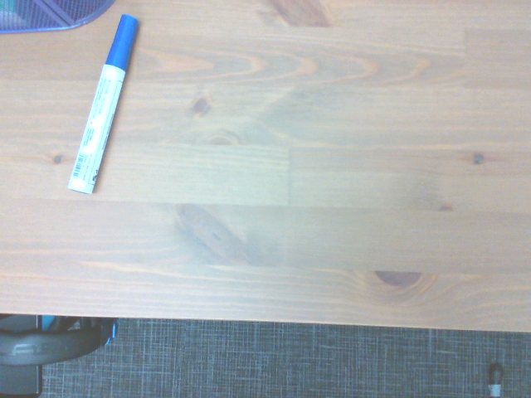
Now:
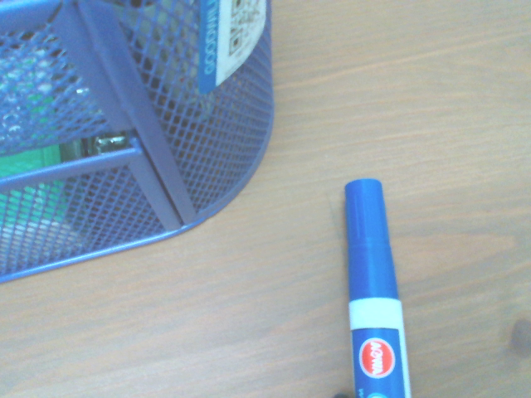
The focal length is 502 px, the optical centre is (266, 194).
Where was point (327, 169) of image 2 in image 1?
[143, 13]
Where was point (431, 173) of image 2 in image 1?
[190, 26]
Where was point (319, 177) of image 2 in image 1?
[139, 16]
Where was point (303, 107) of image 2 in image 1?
out of view
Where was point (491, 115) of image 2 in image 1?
[229, 3]
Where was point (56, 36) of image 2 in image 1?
out of view
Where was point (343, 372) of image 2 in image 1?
[123, 101]
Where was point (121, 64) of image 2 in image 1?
out of view
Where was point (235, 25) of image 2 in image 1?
out of view
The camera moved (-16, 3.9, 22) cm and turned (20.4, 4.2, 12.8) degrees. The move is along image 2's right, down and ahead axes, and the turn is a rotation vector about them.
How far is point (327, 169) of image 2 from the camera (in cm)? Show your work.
In image 1: (143, 13)
Lens distortion: small
Without the rotation = (143, 13) rotated by (-20.4, -4.2, -12.8) degrees = (94, 230)
Parallax in x = 94 - 327 = -233 px
Pixels from centre = 94 - 266 = -172 px
Depth = (focal length * move right - pixels from centre * move ahead) / parallax = (502 * (-16) - (-172) * 22) / (-233) = (-8032 - (-3784)) / (-233) = -4248 / (-233) = 18.2 cm
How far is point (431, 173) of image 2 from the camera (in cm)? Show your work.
In image 1: (190, 26)
Lens distortion: small
Without the rotation = (190, 26) rotated by (-20.4, -4.2, -12.8) degrees = (141, 232)
Parallax in x = 141 - 431 = -290 px
Pixels from centre = 141 - 266 = -125 px
Depth = (focal length * move right - pixels from centre * move ahead) / parallax = (502 * (-16) - (-125) * 22) / (-290) = (-8032 - (-2750)) / (-290) = -5282 / (-290) = 18.2 cm
